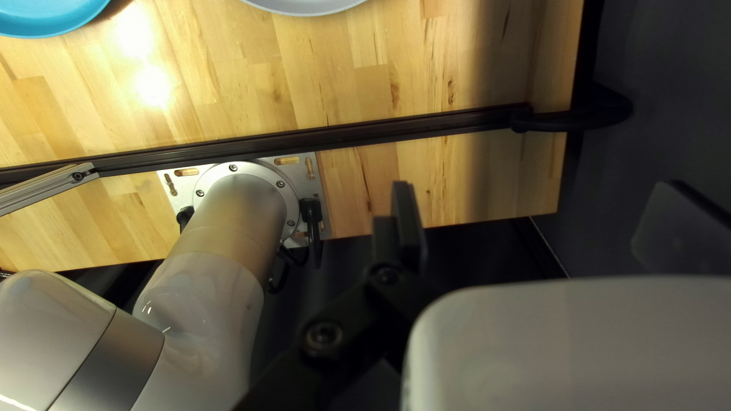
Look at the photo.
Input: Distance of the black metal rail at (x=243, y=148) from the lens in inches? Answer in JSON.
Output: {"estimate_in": 17.8}
